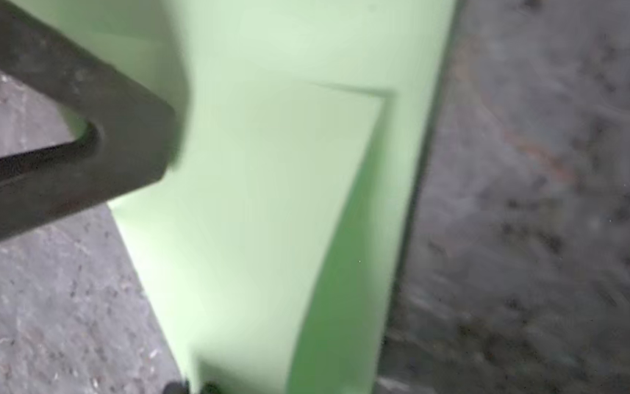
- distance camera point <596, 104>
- 7.2 cm
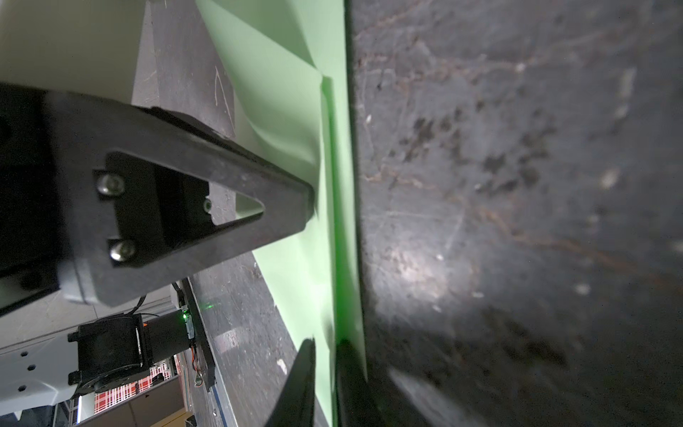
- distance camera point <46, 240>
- 7.5 cm
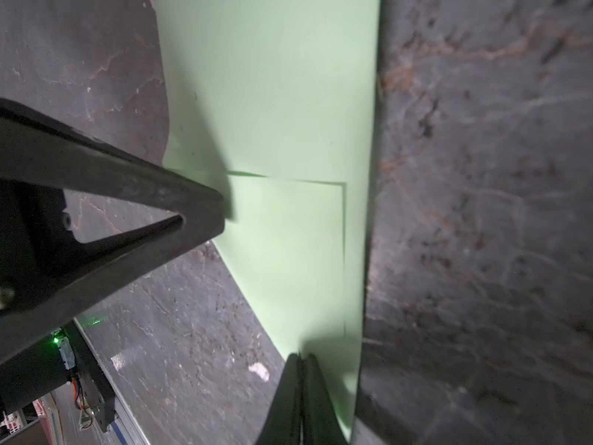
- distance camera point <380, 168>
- 6.7 cm
